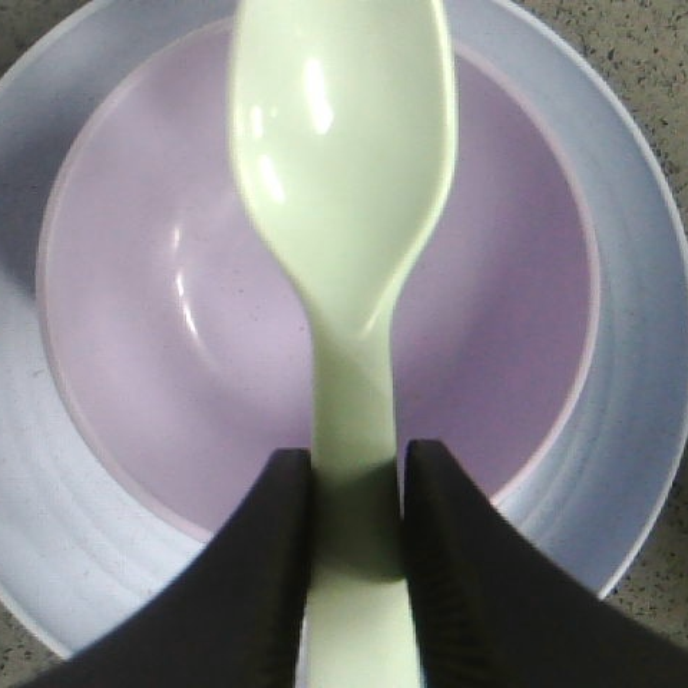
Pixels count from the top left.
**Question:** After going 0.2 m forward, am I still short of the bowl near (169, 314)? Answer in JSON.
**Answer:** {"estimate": false}

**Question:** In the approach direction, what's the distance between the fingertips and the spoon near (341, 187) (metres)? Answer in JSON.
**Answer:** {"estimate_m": 0.025}

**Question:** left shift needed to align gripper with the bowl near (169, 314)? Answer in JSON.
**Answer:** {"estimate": true}

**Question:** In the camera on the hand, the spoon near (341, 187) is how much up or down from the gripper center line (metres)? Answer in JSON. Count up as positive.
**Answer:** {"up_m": 0.047}

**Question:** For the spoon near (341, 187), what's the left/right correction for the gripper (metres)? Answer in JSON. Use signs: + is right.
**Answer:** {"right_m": -0.003}

